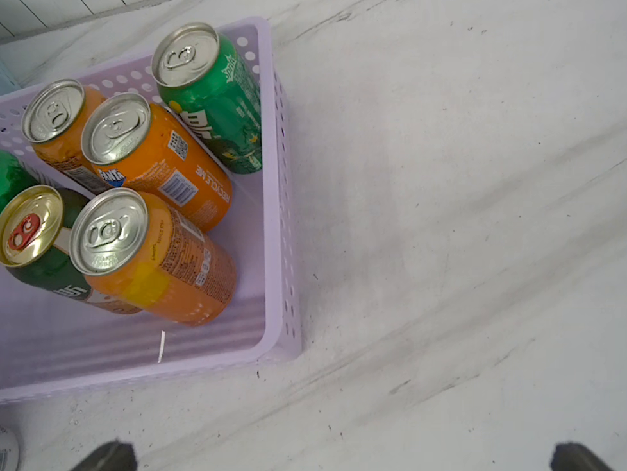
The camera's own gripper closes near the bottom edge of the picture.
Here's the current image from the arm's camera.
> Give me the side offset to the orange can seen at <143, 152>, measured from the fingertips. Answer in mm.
Left by 136mm
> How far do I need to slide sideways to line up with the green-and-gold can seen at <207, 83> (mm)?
Left by 97mm
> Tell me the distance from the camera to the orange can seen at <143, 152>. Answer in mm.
289mm
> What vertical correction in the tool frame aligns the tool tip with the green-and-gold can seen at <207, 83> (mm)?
Up by 33mm
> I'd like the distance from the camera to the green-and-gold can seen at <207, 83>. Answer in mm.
301mm
